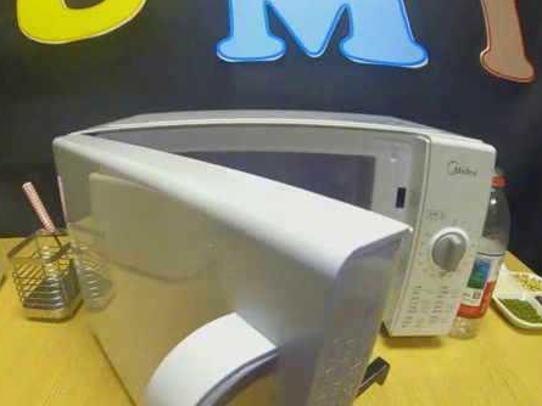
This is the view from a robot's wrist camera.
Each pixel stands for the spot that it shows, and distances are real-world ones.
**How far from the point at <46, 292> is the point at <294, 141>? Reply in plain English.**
It comes to 34 cm.

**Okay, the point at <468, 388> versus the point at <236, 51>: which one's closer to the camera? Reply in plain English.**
The point at <468, 388> is the nearer one.

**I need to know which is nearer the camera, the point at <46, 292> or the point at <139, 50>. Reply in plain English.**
The point at <46, 292> is nearer.

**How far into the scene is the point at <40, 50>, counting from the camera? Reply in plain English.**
The camera is 61 cm from the point at <40, 50>.

